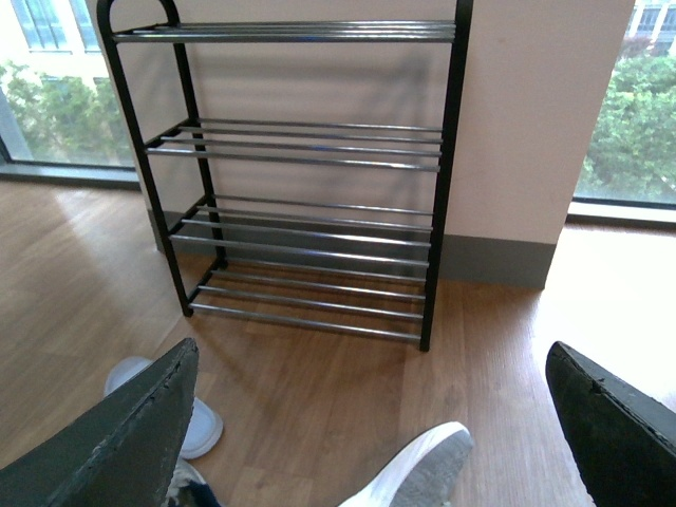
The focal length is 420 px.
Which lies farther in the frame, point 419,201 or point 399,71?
point 419,201

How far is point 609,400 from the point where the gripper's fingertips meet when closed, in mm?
49

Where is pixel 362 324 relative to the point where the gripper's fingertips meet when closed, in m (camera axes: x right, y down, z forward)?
(0.042, 0.114, 0.772)

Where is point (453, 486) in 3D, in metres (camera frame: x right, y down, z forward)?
(0.164, 0.325, 0.595)

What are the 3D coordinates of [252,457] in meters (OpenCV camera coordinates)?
(-0.131, 0.305, 0.641)

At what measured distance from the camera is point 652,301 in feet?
3.046

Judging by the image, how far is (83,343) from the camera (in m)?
0.829

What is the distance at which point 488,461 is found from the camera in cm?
62.9

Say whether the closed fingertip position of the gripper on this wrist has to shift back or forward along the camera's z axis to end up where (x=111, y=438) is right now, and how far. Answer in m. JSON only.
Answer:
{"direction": "back", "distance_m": 0.034}

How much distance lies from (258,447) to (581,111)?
30.73 inches

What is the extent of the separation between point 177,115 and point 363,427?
74.9cm

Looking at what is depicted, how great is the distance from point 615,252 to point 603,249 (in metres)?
0.028

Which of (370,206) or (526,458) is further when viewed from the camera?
(370,206)

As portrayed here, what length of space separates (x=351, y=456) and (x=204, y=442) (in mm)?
230

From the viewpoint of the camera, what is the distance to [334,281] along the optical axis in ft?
3.281

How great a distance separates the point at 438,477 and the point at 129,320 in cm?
68.4

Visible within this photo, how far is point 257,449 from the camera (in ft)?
2.138

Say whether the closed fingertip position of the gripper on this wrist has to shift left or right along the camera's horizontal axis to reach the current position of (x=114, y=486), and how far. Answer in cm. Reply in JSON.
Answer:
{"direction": "left", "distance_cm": 4.4}

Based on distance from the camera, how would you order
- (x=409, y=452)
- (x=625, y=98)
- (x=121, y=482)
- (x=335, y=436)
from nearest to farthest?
(x=121, y=482), (x=409, y=452), (x=335, y=436), (x=625, y=98)

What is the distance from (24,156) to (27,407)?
1362mm

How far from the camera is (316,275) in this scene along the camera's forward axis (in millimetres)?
1021

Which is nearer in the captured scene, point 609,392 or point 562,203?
point 609,392

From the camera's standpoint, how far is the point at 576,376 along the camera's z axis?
3.46 inches

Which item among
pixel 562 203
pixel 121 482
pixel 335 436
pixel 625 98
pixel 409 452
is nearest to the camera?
pixel 121 482

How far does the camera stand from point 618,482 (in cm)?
7.7

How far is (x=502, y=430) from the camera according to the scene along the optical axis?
67.0 cm

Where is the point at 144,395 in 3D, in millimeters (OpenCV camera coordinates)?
(-35, 25, 76)
